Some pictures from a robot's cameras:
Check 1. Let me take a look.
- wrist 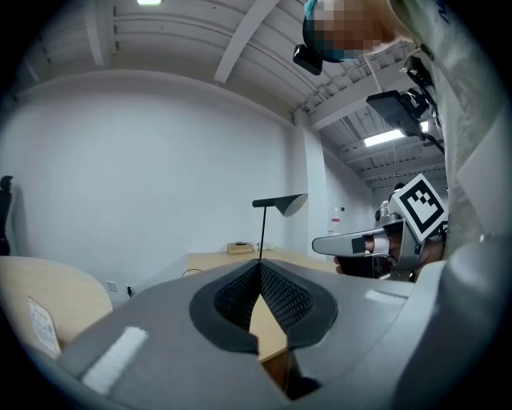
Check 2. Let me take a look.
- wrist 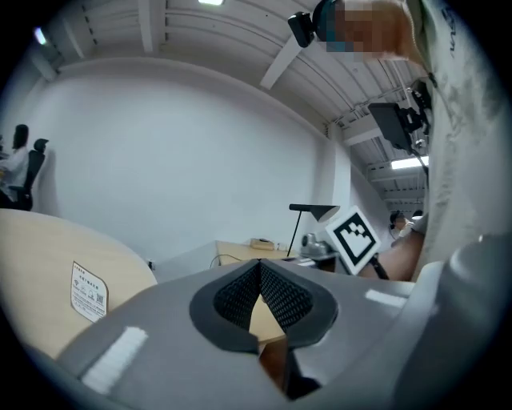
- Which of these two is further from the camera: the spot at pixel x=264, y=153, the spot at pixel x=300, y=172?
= spot at pixel x=300, y=172
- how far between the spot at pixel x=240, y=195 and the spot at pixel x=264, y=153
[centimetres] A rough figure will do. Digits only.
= 56
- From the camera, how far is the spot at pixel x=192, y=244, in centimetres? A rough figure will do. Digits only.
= 104
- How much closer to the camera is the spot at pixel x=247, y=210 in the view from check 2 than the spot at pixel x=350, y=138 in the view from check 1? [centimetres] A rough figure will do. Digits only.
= 105
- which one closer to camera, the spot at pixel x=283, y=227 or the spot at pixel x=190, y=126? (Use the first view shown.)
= spot at pixel x=190, y=126
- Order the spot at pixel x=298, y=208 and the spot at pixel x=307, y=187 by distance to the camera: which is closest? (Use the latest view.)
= spot at pixel x=298, y=208
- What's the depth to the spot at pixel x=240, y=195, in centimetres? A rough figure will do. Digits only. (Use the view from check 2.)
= 123
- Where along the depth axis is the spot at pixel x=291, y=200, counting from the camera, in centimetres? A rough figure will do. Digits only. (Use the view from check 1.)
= 53
